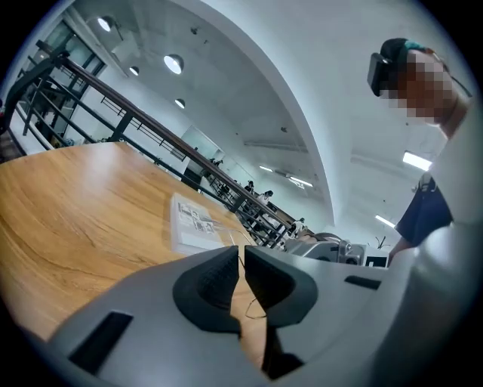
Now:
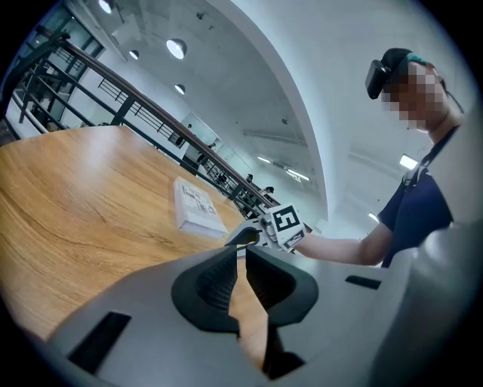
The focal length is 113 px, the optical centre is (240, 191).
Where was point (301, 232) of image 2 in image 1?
moved
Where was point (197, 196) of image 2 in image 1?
[194, 213]
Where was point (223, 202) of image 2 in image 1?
[224, 216]
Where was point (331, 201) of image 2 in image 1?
[337, 206]
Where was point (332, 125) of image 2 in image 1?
[331, 130]
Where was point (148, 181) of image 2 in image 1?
[142, 199]
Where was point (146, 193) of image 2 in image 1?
[140, 212]
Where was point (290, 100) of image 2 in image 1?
[288, 108]
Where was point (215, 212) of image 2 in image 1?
[213, 230]
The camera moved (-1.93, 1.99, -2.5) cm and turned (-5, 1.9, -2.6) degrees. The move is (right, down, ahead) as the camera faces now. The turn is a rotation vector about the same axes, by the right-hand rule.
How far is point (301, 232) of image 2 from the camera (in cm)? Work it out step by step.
Same point in image 1: it moved, so can't triangulate
Depth ≈ 22.0 cm
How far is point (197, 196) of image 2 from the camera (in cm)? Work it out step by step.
Same point in image 1: (194, 213)
Lens distortion: small
With the camera's turn undone = (194, 213) rotated by (5, -1.9, 2.6) degrees = (189, 201)
Shift in x = 189 − 197 = -8 px, too small to triangulate
Depth ≈ 43.9 cm
